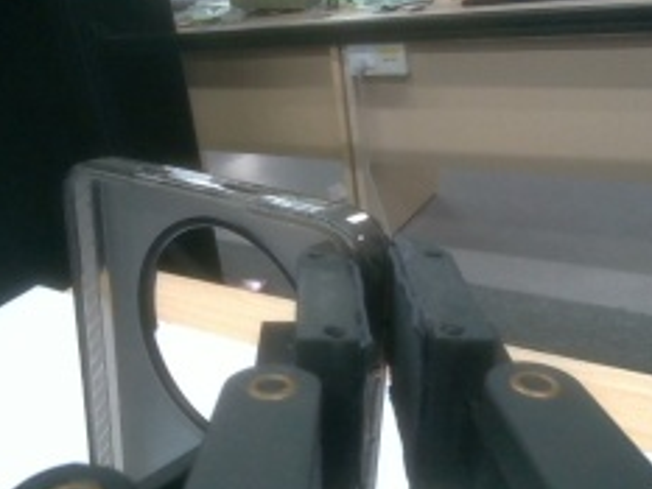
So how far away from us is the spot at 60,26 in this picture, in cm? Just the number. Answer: 140.0
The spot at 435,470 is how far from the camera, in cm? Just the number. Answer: 8.0
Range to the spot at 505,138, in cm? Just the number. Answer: 161.3
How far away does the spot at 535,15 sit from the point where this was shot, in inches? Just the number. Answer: 54.6
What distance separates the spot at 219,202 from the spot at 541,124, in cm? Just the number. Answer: 157.9
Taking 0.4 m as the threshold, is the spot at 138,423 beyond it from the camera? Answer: no
